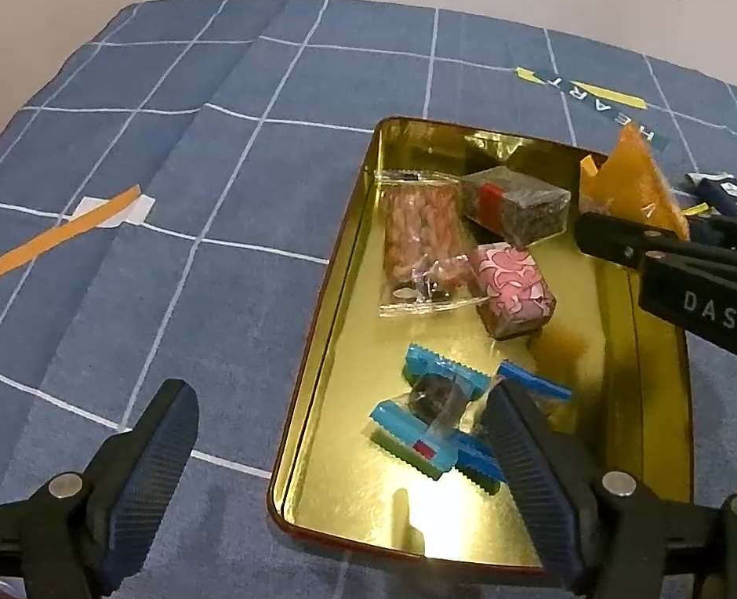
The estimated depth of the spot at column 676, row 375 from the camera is 0.201m.
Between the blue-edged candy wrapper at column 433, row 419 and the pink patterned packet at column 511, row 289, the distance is 0.081m.
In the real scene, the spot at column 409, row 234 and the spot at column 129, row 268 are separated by 0.171m, point to point.
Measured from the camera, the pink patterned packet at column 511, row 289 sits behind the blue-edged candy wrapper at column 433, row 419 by 0.034m.
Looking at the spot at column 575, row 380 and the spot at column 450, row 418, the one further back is the spot at column 575, row 380.
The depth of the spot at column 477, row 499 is 0.212m.
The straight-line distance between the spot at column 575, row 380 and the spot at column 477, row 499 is 0.085m.
